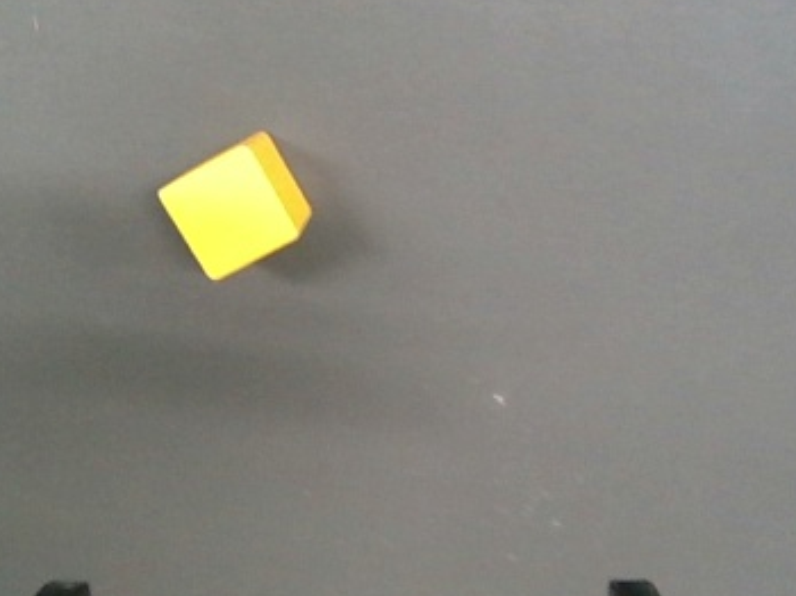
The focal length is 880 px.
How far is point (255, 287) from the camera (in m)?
0.476
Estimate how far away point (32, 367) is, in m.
0.496
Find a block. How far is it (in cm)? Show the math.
Pixel: (233, 205)
Endpoints: (184, 240), (294, 176)
Span in pixels = √((294 - 184)² + (240 - 176)²) = 127 px
Physical span ≈ 6.4 cm
Distance = focal length × physical span / span in pixels = 880 × 6.4 / 127 = 44.3 cm
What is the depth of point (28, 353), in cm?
49.3
